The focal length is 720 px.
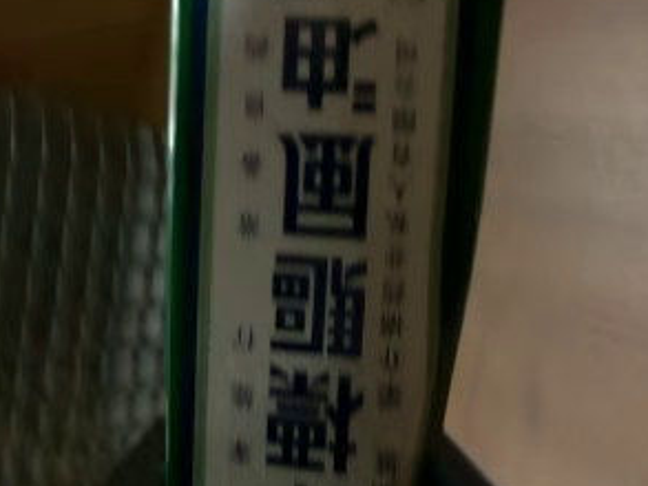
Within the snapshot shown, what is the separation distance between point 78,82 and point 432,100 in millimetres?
895

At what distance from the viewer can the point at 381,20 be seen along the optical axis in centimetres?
6.7

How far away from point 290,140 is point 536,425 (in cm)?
33.5

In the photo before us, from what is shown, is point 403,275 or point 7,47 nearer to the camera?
point 403,275

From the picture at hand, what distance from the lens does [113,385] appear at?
0.596 metres

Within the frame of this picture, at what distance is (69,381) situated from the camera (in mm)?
568

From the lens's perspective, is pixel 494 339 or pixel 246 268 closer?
pixel 246 268

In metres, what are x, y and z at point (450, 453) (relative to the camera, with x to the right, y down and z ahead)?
(0.014, 0.023, 0.082)

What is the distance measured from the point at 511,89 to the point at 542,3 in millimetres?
48

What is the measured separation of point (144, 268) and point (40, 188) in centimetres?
11.2

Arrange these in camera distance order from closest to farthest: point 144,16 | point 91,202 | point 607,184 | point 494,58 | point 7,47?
point 494,58, point 607,184, point 91,202, point 7,47, point 144,16

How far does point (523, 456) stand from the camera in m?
0.377

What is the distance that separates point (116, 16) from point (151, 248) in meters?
0.440

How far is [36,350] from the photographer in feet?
1.786

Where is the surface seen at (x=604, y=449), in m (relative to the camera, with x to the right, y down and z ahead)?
(0.128, 0.094, 0.339)

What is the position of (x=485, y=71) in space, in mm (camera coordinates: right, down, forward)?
(16, -17, 69)

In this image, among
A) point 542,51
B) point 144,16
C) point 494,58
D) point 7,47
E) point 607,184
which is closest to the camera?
point 494,58

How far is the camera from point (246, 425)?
7.5cm

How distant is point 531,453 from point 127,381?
1.163 feet

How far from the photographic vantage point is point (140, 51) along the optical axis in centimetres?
91.3

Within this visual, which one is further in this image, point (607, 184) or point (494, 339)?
point (494, 339)

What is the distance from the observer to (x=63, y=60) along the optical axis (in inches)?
34.28

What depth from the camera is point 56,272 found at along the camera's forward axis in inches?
21.30
